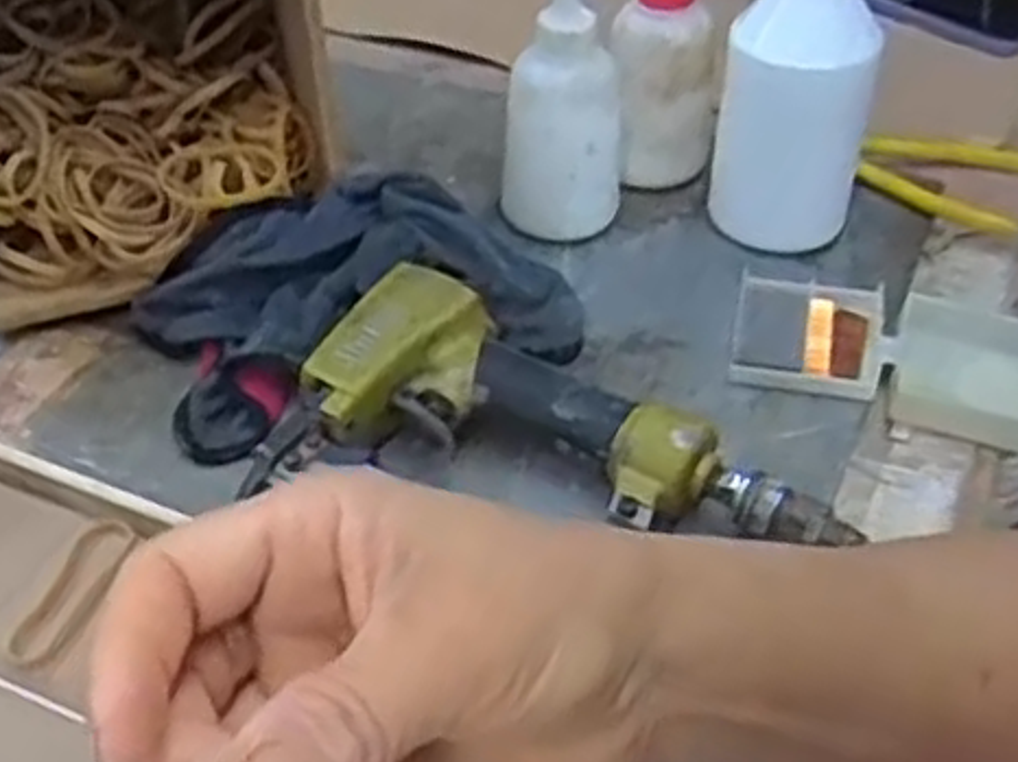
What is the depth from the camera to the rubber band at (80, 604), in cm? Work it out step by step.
Edges: (124, 522), (22, 669)
Real size across the line of sight ~ 7.2 cm
Size in the image = sqrt((124 - 22)**2 + (669 - 522)**2) = 179 px
Focal length ~ 1280 px
Distance from the camera = focal length * real size / size in the image = 1280 * 7.2 / 179 = 51.5 cm
